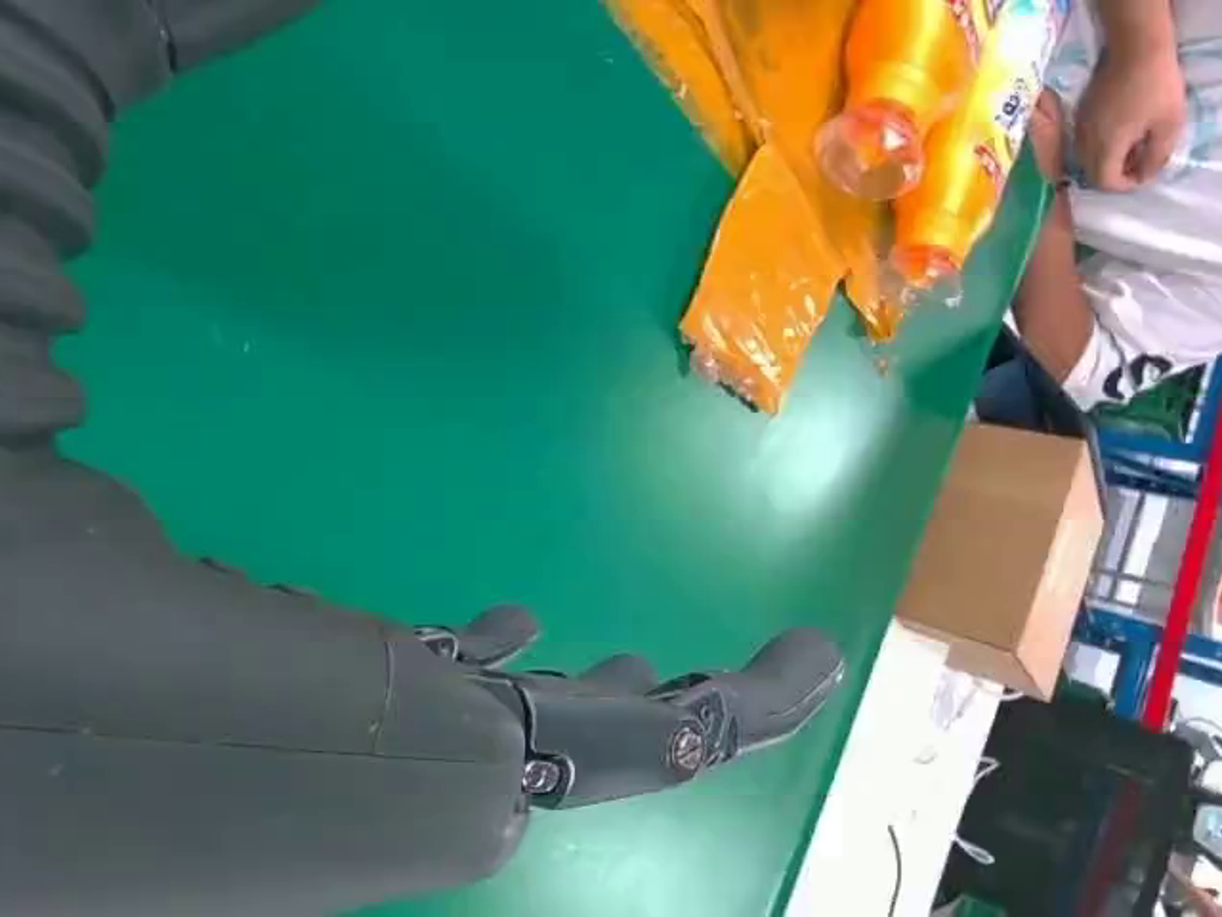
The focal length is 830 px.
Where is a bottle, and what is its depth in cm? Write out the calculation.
Location: (854, 144)
Edge pixels: (847, 69), (949, 106)
Span in pixels = sqrt((949 - 847)^2 + (106 - 69)^2) = 109 px
True span: about 6.2 cm
Distance from the camera = focal length * true span / span in pixels = 830 * 6.2 / 109 = 47.2 cm
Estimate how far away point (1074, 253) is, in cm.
83.4
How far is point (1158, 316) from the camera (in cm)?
79.9
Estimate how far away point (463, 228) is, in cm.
32.5
